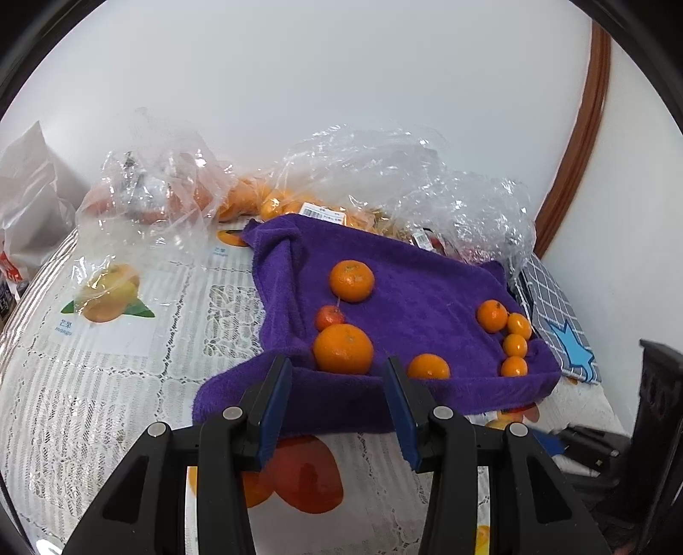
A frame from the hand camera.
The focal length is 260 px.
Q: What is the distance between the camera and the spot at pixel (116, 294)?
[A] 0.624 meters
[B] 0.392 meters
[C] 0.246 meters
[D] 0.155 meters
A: [D] 0.155 meters
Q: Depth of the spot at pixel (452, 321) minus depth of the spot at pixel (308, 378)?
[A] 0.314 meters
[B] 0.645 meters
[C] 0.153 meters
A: [C] 0.153 meters
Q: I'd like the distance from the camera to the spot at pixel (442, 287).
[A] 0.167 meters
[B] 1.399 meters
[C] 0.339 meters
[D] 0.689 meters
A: [C] 0.339 meters
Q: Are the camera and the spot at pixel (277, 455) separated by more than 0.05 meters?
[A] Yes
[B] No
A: [A] Yes
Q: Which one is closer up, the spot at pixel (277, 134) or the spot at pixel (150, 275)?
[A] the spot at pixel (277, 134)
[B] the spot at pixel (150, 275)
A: [B] the spot at pixel (150, 275)
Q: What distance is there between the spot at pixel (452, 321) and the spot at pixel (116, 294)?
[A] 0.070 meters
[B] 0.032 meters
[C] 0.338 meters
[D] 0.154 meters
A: [C] 0.338 meters
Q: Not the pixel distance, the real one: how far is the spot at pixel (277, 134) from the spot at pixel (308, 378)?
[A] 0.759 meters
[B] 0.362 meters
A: [B] 0.362 meters
